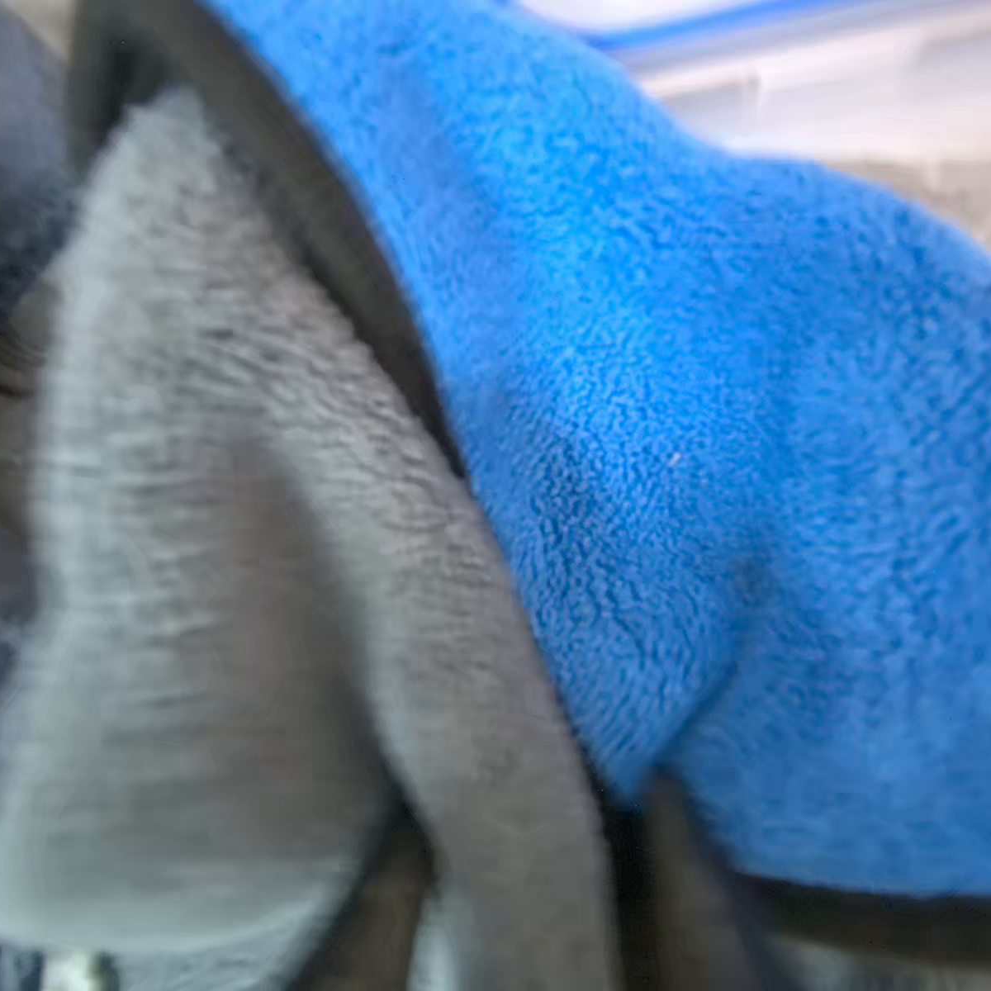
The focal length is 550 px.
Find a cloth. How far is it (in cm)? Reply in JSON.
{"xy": [694, 332], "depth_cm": 9.3}
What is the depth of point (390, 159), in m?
0.081
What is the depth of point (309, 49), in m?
0.075
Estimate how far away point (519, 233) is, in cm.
8.8
